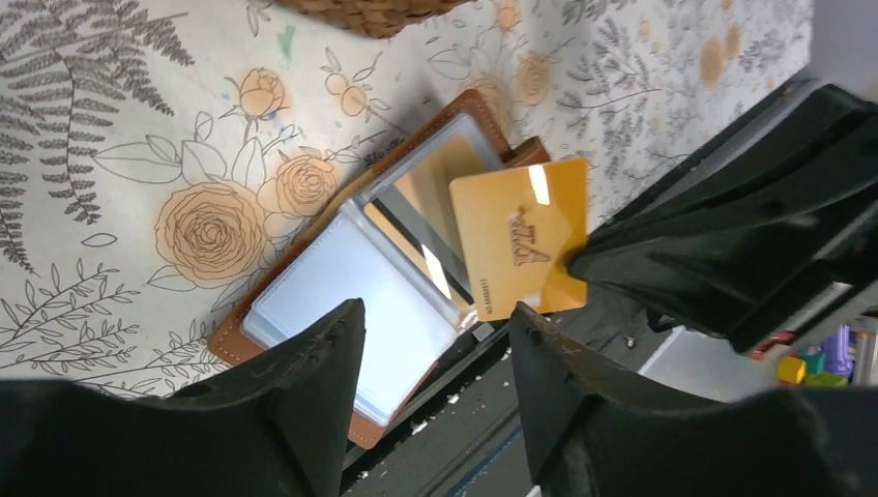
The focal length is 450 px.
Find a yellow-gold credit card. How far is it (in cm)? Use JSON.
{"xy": [518, 236], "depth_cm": 19.3}
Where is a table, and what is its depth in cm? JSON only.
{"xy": [104, 155], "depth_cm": 14.6}
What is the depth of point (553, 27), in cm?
25.8
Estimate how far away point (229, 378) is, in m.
0.080
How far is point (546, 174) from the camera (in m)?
0.175
